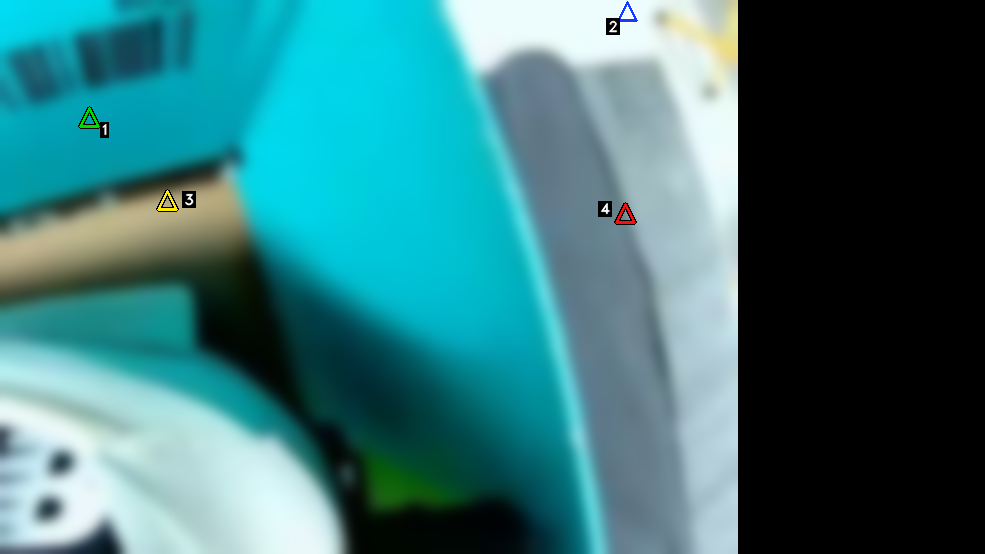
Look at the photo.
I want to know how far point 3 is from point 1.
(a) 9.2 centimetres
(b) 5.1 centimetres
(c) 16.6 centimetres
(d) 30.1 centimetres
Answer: a
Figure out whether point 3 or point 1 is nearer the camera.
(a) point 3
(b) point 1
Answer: b
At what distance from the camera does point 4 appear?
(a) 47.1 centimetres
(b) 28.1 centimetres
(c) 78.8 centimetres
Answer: b
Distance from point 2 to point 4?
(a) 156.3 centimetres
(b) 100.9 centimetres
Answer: a
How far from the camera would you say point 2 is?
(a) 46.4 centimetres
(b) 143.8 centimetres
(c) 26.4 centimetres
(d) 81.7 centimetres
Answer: b
